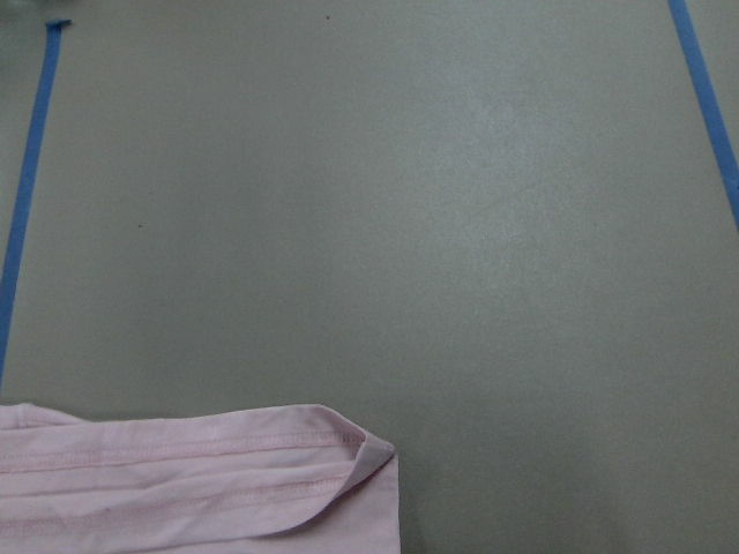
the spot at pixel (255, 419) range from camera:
26.3 centimeters
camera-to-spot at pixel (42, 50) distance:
35.8 centimeters
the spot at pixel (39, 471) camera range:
26.2 centimeters
